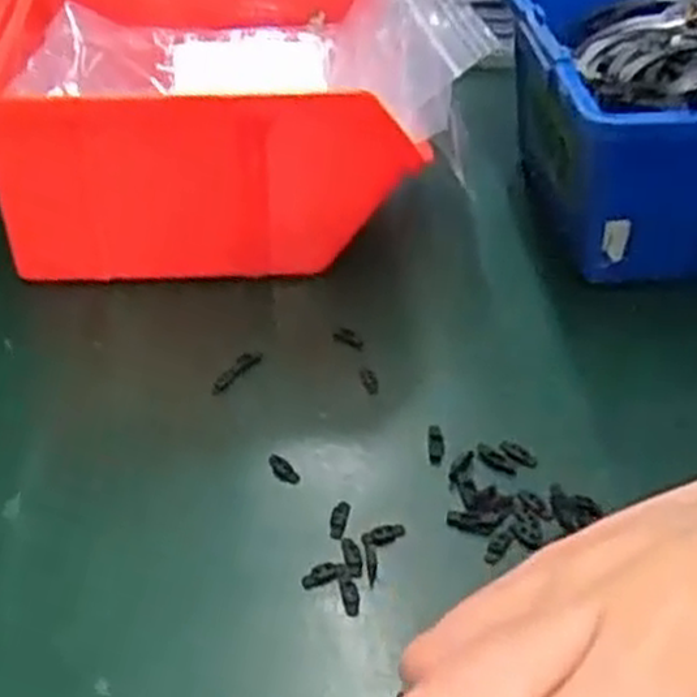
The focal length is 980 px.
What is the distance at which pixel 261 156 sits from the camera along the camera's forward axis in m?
0.276

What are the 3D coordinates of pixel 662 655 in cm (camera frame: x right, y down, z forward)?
(4.5, 4.5, 14.7)

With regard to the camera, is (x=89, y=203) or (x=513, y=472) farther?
(x=89, y=203)

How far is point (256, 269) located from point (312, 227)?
2.4 centimetres

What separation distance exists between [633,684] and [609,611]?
1.5 centimetres

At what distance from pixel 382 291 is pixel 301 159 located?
0.178ft

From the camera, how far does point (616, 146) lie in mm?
263

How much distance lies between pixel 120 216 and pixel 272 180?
0.047 metres

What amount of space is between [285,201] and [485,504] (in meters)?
0.107

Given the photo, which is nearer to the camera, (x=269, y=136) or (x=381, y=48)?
(x=269, y=136)

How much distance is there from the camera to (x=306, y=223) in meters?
0.293

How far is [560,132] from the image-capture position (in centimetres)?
30.3

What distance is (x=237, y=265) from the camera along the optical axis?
303 millimetres

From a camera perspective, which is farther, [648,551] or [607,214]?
[607,214]

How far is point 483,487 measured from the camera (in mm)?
245

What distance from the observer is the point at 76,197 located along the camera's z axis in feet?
0.916

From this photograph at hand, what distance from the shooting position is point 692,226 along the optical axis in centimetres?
28.9

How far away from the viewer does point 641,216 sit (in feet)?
0.936

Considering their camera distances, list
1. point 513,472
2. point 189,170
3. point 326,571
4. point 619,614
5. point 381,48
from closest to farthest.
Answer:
point 619,614 → point 326,571 → point 513,472 → point 189,170 → point 381,48

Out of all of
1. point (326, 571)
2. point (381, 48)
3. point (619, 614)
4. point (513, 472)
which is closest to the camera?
point (619, 614)

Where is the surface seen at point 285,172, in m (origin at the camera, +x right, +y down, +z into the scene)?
(-0.018, -0.051, 0.280)

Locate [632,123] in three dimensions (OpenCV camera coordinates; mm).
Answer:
(72, -57, 257)
